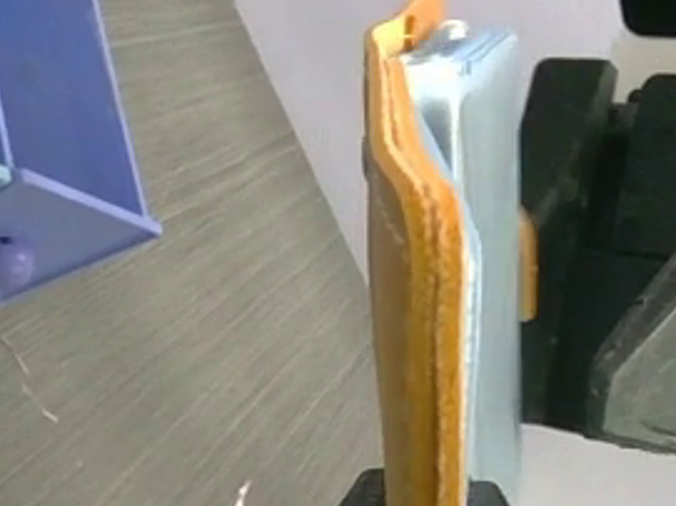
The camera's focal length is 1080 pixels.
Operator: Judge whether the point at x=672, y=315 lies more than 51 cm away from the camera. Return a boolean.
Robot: false
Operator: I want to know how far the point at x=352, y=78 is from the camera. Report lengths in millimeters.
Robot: The point at x=352, y=78 sits 772 mm from the camera.
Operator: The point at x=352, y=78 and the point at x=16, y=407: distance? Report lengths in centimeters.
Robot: The Euclidean distance from the point at x=352, y=78 to the point at x=16, y=407 measures 42.6 cm.
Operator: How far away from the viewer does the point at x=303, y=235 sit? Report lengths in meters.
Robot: Measured from the camera, the point at x=303, y=235 is 0.714 m away.
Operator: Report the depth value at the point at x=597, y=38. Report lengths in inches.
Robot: In camera coordinates, the point at x=597, y=38 has a depth of 28.4 in.
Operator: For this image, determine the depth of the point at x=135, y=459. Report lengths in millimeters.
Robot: The point at x=135, y=459 appears at a camera distance of 459 mm.
